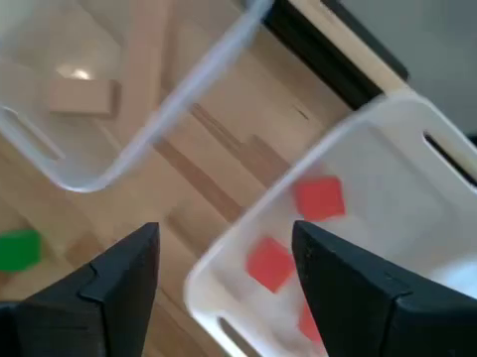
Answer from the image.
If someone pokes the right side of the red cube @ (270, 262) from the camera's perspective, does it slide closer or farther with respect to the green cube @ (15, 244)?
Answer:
closer
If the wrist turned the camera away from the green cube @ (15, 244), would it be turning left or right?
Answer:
right
